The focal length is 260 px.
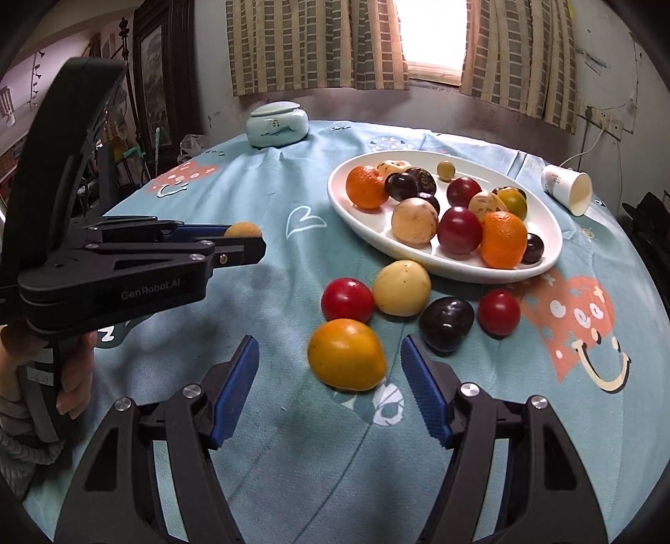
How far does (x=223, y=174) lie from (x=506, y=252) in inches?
15.50

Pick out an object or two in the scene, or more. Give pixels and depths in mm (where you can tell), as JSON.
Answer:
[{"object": "white oval plate", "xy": [549, 255]}, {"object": "dark plum", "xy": [446, 317], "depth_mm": 137}, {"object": "small red fruit", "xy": [499, 312], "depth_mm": 138}, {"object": "pale yellow fruit", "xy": [401, 287], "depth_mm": 147}, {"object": "orange fruit", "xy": [346, 354], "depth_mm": 118}]

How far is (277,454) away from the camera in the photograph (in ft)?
0.350

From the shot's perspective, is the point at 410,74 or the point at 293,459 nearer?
the point at 293,459

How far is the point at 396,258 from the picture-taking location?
0.180 meters

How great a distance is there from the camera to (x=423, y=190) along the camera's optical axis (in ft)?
0.810

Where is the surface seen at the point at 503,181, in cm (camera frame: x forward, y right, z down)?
(27.2, 23.0, -12.3)

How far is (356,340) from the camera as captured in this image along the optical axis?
4.77 inches

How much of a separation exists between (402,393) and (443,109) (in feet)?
3.498

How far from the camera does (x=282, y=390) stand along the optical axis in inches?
5.27

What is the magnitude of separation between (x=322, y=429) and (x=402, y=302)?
0.282 feet

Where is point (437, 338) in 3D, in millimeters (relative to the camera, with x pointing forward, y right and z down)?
(137, 61, 37)

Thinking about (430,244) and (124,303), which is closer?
(124,303)

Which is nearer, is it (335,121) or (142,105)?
(335,121)

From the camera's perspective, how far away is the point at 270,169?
1.213 feet

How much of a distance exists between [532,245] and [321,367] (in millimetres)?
200

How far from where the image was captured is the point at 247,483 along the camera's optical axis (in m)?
0.093

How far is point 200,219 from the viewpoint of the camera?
27.7cm
